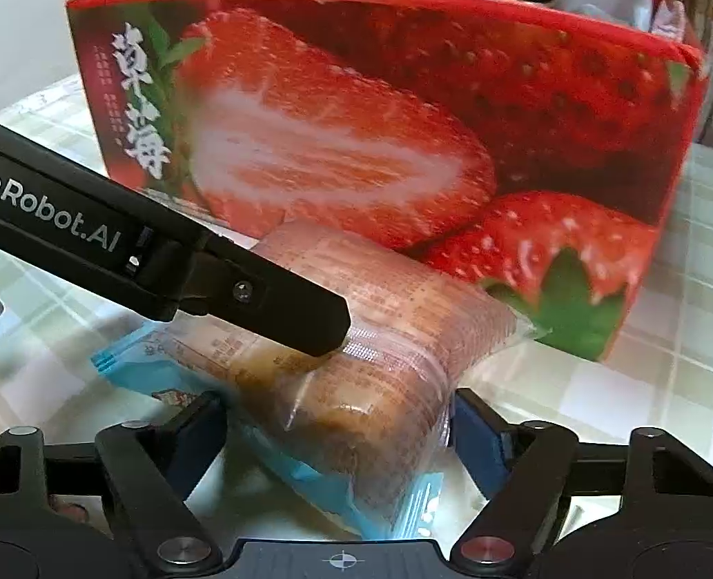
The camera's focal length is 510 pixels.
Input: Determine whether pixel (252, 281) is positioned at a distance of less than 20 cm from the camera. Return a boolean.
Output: true
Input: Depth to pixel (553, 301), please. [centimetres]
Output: about 18.6 cm
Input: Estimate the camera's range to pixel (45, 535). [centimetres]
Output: about 5.3 cm
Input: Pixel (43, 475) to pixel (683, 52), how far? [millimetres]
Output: about 175 mm
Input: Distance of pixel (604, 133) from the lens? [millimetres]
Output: about 138 mm
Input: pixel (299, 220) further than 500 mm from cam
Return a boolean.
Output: false
